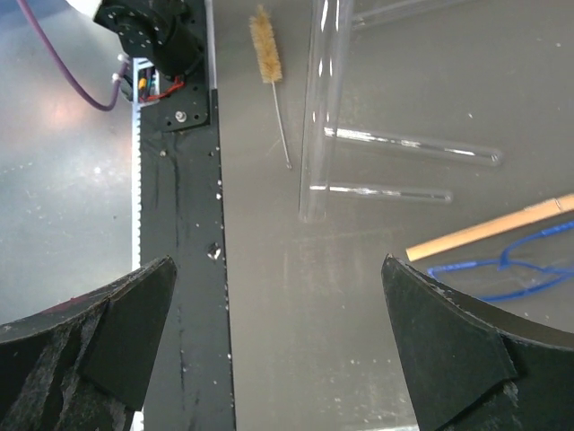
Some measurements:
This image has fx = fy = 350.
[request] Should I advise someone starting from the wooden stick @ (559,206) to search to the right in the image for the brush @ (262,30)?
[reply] no
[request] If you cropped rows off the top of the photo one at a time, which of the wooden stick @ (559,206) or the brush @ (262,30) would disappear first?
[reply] the brush
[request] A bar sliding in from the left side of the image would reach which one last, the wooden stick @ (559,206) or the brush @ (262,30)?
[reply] the wooden stick
